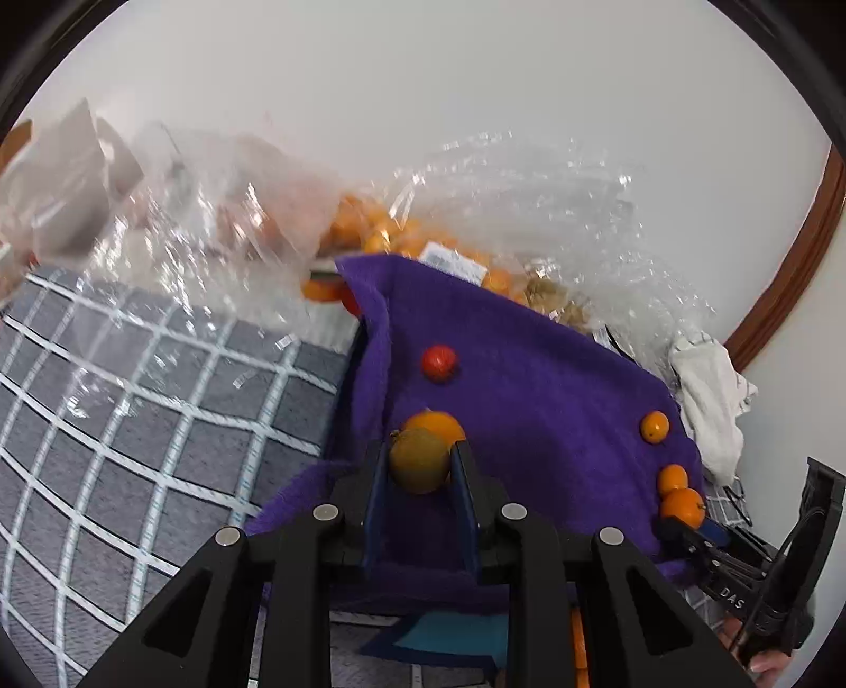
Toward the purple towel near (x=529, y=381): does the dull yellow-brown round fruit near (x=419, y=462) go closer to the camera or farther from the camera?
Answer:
farther
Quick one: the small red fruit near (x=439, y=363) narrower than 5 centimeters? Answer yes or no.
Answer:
Yes.
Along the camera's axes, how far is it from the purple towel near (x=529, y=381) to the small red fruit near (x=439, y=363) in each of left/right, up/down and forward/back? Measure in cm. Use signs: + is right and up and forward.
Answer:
-7.5, +1.4, -5.1
